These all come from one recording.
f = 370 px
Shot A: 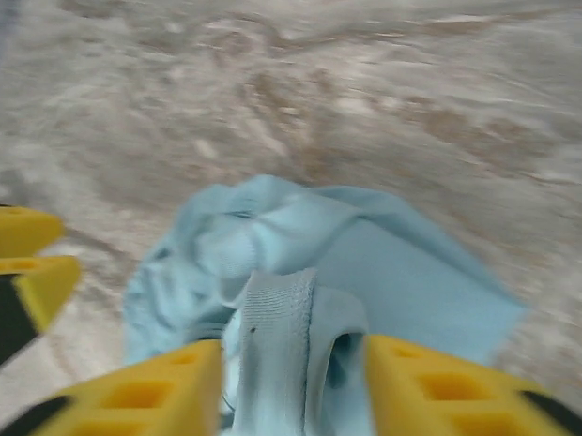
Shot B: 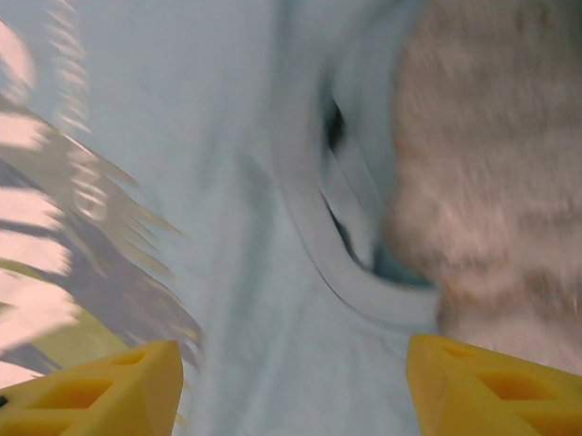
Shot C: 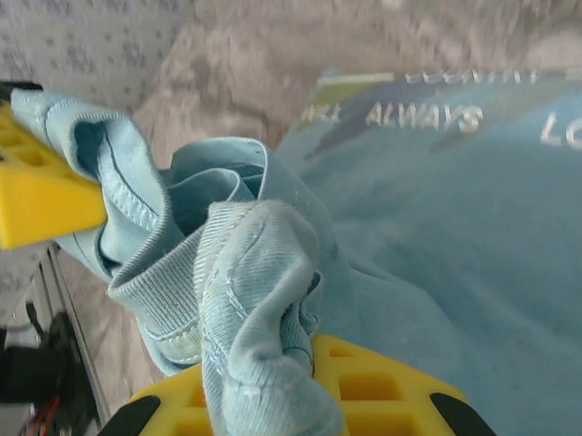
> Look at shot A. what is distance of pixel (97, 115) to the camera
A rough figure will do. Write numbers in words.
Forty-five centimetres
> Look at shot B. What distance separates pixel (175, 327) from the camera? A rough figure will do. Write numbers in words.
Twenty centimetres
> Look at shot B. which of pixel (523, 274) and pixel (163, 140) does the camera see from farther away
Pixel (163, 140)
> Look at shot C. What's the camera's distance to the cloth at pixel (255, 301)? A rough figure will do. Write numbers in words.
Six centimetres
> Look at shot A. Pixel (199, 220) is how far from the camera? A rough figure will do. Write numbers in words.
Thirty-two centimetres
